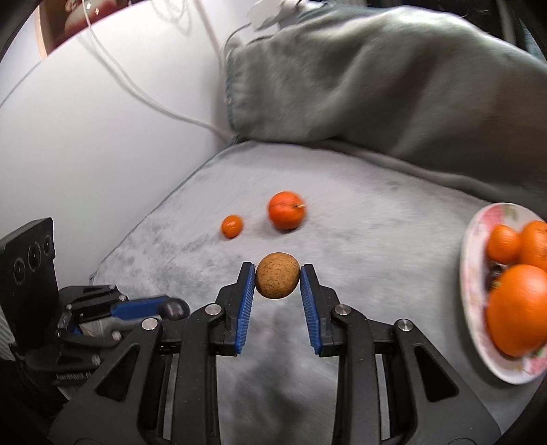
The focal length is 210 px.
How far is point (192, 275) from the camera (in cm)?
22.1
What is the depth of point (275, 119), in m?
0.337
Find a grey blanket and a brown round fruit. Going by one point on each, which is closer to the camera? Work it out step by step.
Grey blanket: pixel (414, 85), depth ≈ 16.2 cm
Brown round fruit: pixel (278, 271), depth ≈ 12.4 cm
Comparison: 12.4 < 16.2
Closer to the camera: brown round fruit
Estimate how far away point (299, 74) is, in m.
0.251
